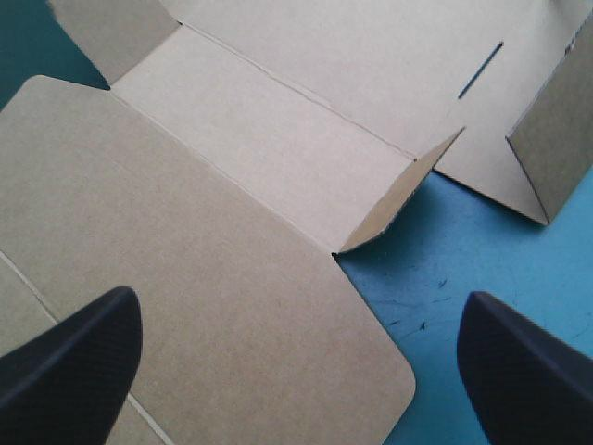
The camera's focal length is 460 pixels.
How far into the scene is the surface at (311,197), counting from the camera, in cm? Format: JSON
Answer:
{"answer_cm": 36.2}
How far into the scene is the surface at (349,169), counting from the camera, in cm? Format: JSON
Answer:
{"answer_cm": 36.5}
How far into the scene is the surface at (118,394), counting from the camera, in cm? Format: JSON
Answer:
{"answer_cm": 10.9}
How far into the scene is the surface at (371,311), counting from the camera, in cm? Format: JSON
Answer:
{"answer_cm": 31.4}
How far into the scene is the surface at (254,274), counting from the camera, in cm? Format: JSON
Answer:
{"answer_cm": 34.6}
How far into the scene is the surface at (556,209), counting from the camera, in cm? Format: JSON
Answer:
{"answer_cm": 29.9}
what depth is the surface at (246,283) at
[cm] Format: JSON
Answer:
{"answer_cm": 34.5}
